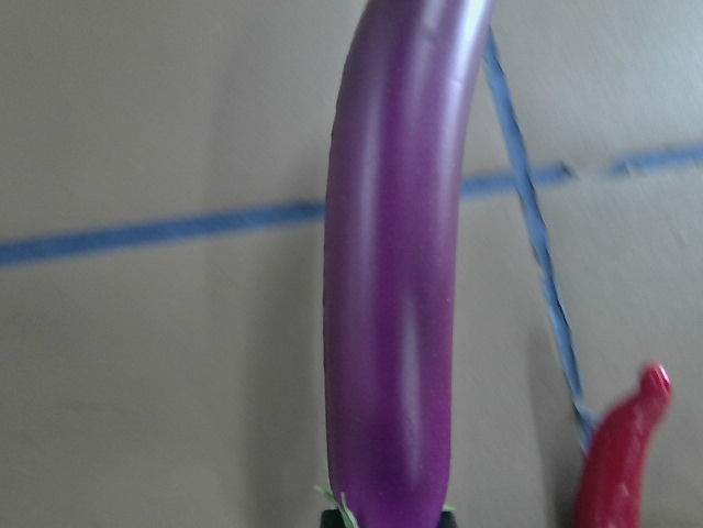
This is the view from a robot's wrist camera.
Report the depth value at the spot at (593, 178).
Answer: 10.4 in.
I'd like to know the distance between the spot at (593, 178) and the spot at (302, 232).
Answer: 6.1 in.
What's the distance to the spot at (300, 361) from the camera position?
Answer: 8.8 in.
